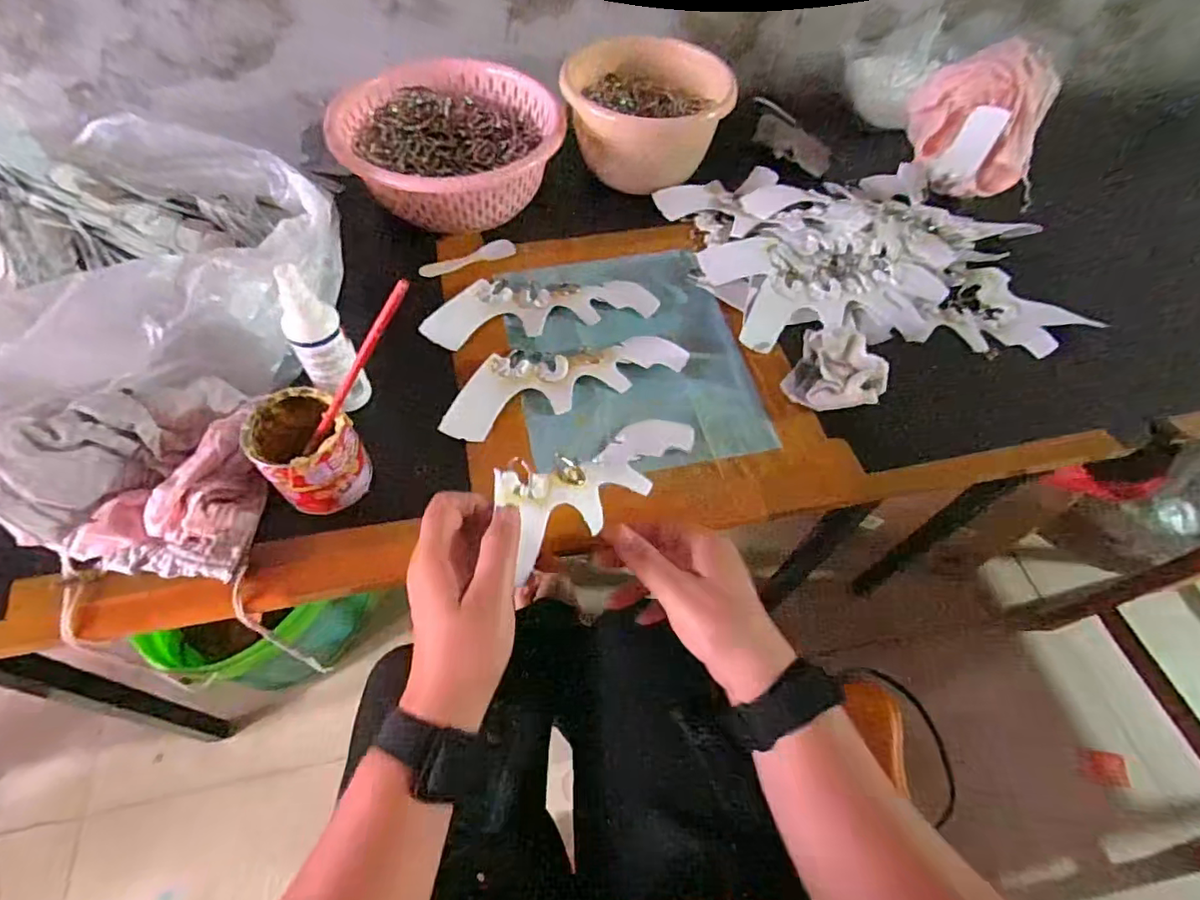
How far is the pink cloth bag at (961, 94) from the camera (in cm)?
60.1
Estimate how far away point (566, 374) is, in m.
0.484
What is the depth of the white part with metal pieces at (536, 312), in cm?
53.7
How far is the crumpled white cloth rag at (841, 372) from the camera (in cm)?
48.2
